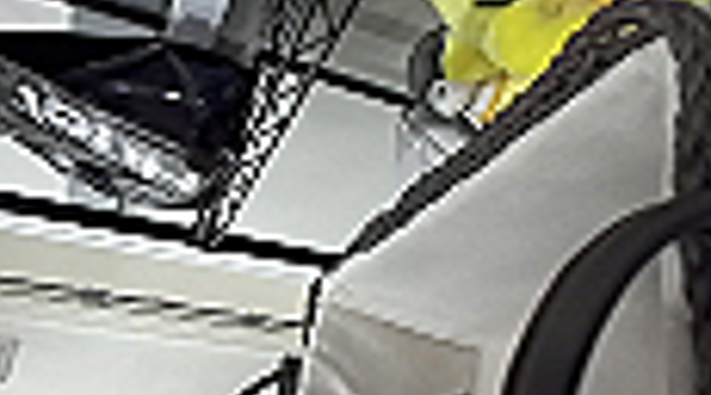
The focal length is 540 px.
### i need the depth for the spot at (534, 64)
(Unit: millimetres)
455

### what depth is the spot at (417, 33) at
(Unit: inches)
36.7

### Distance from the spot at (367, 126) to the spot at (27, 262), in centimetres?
228.5

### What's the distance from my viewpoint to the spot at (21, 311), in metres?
2.810

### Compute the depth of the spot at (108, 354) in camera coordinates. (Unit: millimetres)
2910

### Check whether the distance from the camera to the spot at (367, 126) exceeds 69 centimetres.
Yep

